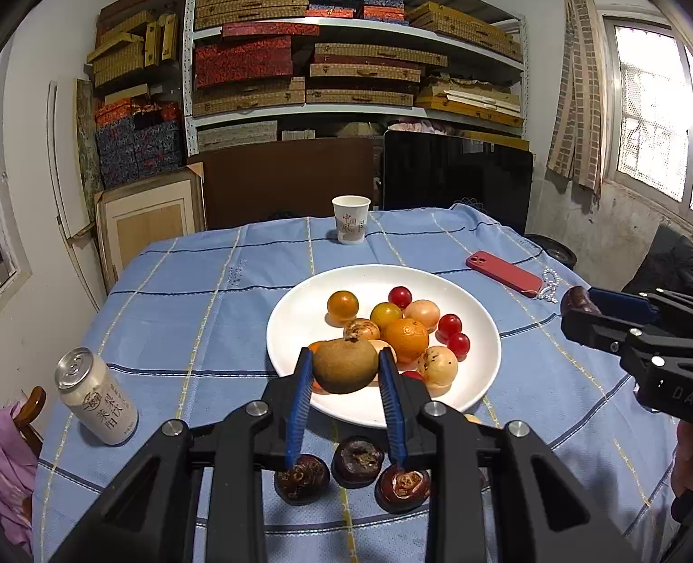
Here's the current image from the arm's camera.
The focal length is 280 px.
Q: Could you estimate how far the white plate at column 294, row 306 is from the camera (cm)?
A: 33.5 cm.
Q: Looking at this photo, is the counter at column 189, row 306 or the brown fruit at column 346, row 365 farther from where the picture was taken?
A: The counter.
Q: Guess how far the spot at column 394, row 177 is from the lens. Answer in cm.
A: 126.5 cm.
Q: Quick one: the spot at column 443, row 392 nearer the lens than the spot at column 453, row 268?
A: Yep.
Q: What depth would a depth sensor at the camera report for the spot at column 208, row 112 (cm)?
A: 100.0 cm.
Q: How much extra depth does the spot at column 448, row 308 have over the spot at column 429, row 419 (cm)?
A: 28.1 cm.
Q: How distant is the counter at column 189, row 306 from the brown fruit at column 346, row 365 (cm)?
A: 35.1 cm.
